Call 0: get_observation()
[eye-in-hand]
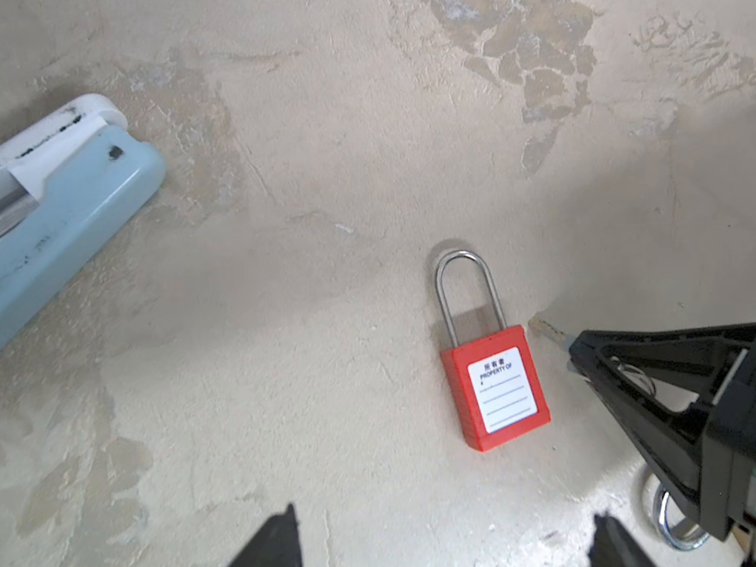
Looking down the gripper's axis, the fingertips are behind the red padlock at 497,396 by 119 millimeters.
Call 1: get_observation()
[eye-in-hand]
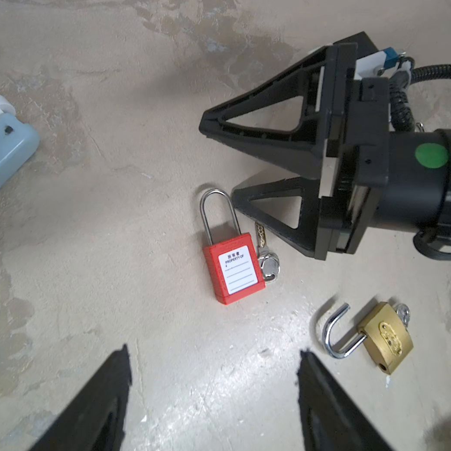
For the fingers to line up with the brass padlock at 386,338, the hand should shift 166 millimeters to the right.
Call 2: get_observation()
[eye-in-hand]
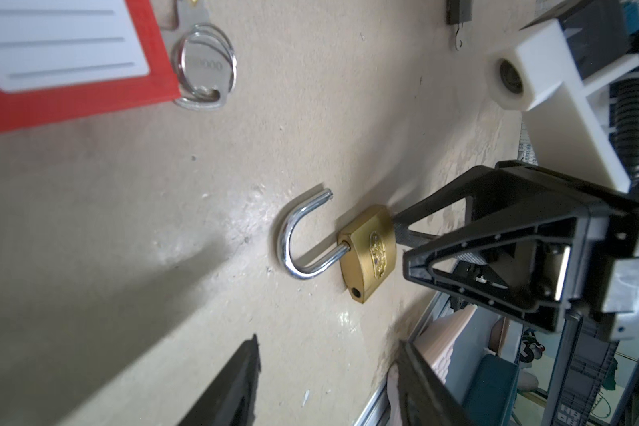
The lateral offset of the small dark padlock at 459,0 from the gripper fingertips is 106 millimeters to the right.
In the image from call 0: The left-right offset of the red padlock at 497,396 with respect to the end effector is 27 millimeters to the right.
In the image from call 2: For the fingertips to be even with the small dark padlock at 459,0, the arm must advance 190 millimeters.
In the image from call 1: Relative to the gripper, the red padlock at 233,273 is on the right.
